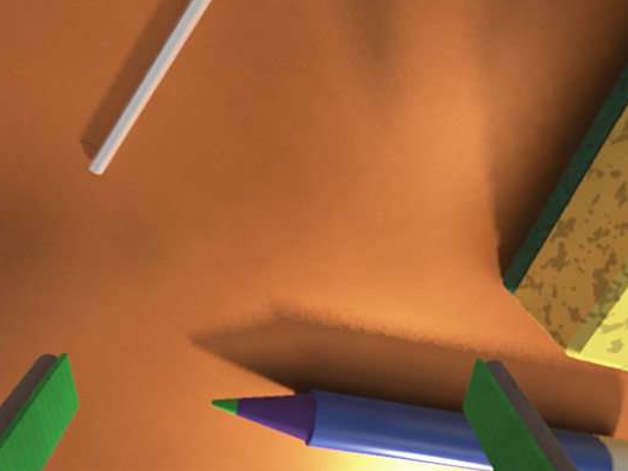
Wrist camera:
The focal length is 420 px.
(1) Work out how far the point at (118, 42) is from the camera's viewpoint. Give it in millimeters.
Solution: 92 millimeters.
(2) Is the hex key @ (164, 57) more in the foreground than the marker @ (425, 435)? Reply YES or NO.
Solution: YES.
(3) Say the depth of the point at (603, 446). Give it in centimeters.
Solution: 14.4 centimeters.
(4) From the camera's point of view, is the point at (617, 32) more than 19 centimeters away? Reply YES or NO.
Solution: NO.
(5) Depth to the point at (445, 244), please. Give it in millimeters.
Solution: 119 millimeters.
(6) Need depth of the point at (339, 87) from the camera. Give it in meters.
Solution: 0.100 meters.
